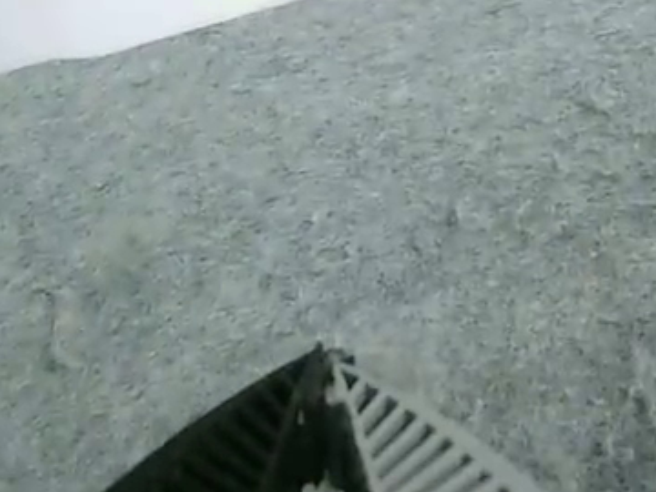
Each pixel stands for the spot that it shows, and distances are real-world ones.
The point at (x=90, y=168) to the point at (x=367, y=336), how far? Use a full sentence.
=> The straight-line distance between the point at (x=90, y=168) and the point at (x=367, y=336) is 0.167 m.
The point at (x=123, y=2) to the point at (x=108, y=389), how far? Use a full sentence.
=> The straight-line distance between the point at (x=123, y=2) and the point at (x=108, y=389) is 0.236 m.
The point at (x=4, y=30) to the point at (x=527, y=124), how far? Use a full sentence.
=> The straight-line distance between the point at (x=4, y=30) and the point at (x=527, y=124) is 0.274 m.
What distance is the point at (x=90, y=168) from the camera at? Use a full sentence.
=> The photo places the point at (x=90, y=168) at a depth of 0.359 m.
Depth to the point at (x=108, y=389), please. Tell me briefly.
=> The depth of the point at (x=108, y=389) is 0.263 m.
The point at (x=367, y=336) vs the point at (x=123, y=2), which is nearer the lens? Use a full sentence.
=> From the camera's viewpoint, the closer of the point at (x=367, y=336) and the point at (x=123, y=2) is the point at (x=367, y=336).
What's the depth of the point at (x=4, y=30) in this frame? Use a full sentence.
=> Seen from the camera, the point at (x=4, y=30) lies at a depth of 0.426 m.
